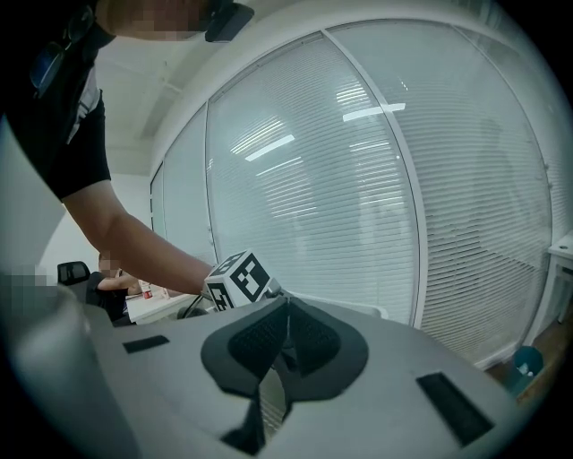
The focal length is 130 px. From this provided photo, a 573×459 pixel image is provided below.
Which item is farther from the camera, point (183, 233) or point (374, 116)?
point (183, 233)

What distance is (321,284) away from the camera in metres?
0.57

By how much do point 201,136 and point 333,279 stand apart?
134.3cm

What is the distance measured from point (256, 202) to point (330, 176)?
0.38 m

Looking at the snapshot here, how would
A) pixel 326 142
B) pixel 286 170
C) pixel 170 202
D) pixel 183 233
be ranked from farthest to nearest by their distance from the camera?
pixel 170 202
pixel 183 233
pixel 286 170
pixel 326 142

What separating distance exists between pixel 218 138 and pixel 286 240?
84.3 cm

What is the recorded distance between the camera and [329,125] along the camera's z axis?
1.600 feet

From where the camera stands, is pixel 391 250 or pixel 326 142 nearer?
pixel 391 250

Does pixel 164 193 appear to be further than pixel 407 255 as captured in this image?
Yes

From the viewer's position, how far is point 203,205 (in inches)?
34.12

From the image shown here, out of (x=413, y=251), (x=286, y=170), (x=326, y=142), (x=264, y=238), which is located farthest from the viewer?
(x=264, y=238)

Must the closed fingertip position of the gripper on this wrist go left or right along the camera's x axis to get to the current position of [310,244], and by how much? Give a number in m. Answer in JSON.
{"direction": "right", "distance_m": 0.105}

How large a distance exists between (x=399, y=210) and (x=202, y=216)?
1122 mm

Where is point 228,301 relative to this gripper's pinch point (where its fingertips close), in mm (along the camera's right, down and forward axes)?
(-70, 43, 49)

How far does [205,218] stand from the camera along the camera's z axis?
86.5 cm

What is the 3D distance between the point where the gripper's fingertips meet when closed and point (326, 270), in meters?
0.50

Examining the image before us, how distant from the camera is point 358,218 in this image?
19.04 inches

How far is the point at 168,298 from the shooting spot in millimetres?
680

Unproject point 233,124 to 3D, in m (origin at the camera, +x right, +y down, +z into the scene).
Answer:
(-0.352, -0.674, 0.719)

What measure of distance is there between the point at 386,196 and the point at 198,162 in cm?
122.0

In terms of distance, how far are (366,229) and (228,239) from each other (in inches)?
28.97

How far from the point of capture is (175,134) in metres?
1.09

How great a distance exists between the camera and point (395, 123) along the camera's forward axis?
13.98 inches

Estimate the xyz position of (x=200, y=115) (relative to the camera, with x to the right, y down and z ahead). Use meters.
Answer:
(-0.778, -1.014, 0.882)

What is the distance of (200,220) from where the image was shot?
90.0 centimetres

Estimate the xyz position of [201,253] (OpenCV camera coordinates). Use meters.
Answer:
(-0.652, 0.193, 0.923)

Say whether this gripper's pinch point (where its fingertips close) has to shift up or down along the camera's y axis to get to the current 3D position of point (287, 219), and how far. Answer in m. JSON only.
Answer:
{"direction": "up", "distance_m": 0.092}
